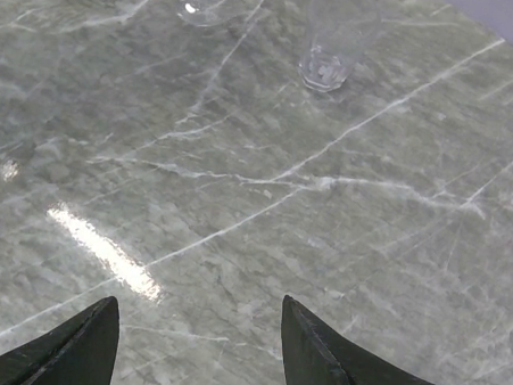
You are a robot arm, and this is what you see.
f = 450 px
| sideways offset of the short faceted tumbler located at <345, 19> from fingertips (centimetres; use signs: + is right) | 14 |
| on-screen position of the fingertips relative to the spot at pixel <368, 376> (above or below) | above |
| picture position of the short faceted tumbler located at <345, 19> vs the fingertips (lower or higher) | higher |
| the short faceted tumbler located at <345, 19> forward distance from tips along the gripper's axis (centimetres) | 41 |
